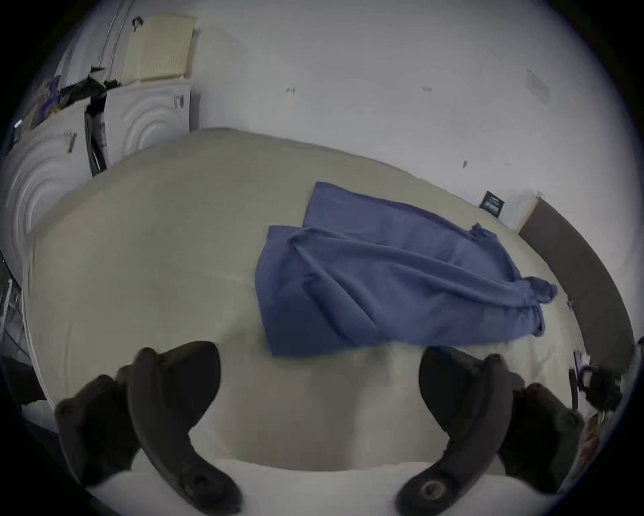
Estimate how far from the lens the spot at x=266, y=252 is.
=> around 211 mm
How much more distant from the viewpoint is the spot at x=220, y=183 than the spot at x=218, y=264?
=> around 130 mm
Between the spot at x=291, y=420 and the spot at x=251, y=240, how much farther out is the latter?
=> around 121 mm
